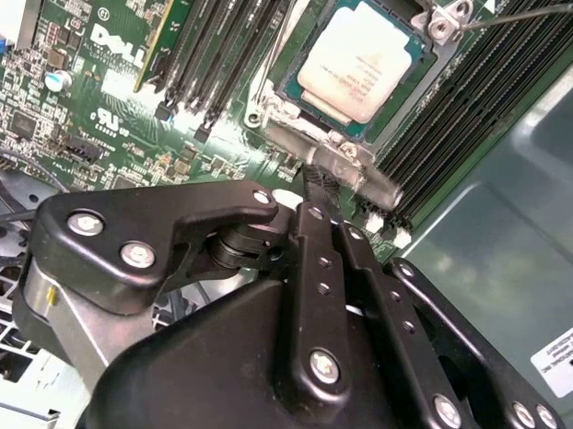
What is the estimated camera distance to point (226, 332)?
67mm

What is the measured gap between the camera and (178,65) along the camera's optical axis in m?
0.17

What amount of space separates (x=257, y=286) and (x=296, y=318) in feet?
0.06

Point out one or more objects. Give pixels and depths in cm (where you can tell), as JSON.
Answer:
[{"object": "green circuit board", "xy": [100, 115], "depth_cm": 18.8}, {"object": "thin wire lever", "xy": [543, 12]}, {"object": "cpu cover", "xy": [344, 165], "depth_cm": 19.3}]

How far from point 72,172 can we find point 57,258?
16.3 cm

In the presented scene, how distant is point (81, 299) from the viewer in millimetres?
68

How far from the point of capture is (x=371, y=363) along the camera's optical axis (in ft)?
0.26

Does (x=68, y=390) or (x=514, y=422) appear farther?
(x=68, y=390)

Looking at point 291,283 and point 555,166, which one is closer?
point 291,283

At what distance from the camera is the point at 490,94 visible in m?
0.18

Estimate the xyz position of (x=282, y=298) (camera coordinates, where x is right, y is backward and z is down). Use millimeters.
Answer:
(-1, -83, 19)

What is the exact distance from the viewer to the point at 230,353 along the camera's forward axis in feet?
0.21

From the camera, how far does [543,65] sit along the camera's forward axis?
177 millimetres

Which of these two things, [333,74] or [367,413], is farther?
[333,74]

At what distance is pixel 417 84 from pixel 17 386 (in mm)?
250

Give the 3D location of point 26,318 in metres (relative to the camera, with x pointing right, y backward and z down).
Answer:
(-0.055, -0.077, 0.022)

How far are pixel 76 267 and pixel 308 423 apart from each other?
48 millimetres

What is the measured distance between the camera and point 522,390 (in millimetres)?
88
